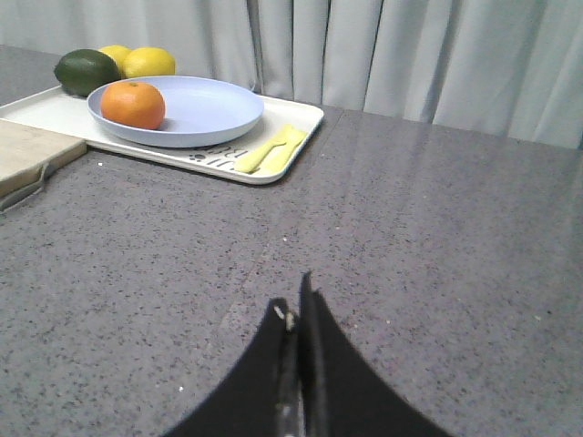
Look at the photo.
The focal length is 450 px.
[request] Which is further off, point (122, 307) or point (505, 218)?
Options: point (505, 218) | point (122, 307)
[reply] point (505, 218)
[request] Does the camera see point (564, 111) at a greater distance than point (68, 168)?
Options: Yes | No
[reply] Yes
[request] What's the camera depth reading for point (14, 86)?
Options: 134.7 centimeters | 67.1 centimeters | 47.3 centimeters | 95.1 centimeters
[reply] 67.1 centimeters
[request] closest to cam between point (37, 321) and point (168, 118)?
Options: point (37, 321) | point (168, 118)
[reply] point (37, 321)
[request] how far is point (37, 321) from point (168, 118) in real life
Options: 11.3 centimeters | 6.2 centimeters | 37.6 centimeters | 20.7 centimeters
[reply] 37.6 centimeters
